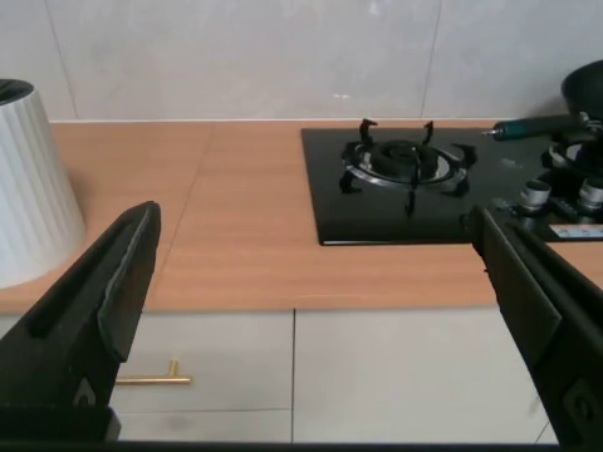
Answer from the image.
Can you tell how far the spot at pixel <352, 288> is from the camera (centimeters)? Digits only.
49
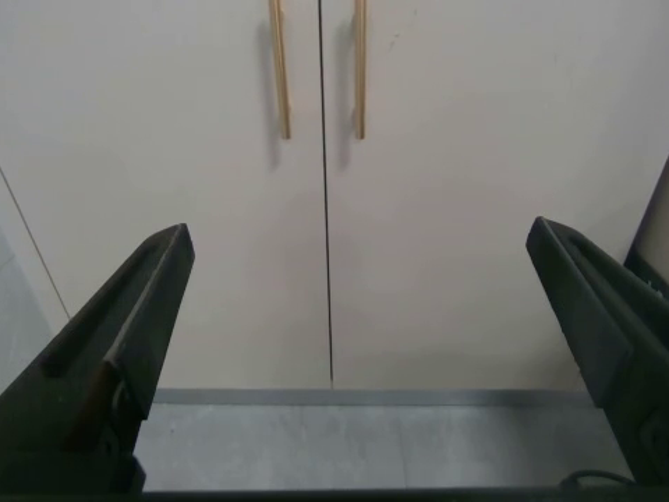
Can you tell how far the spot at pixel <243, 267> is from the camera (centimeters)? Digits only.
64
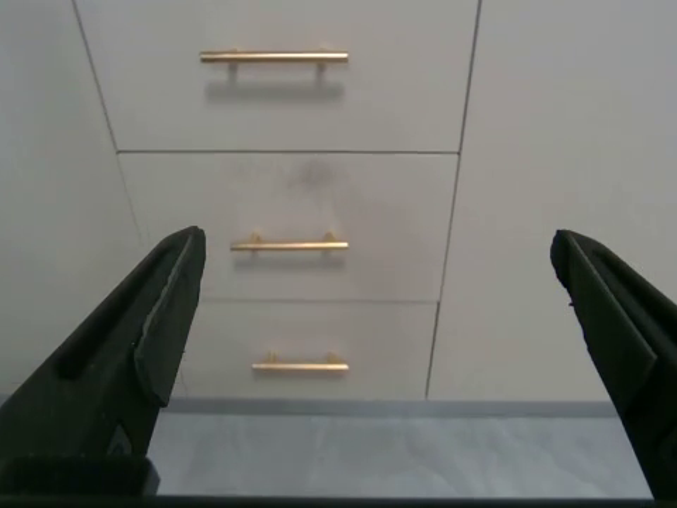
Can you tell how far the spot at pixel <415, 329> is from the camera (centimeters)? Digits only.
72
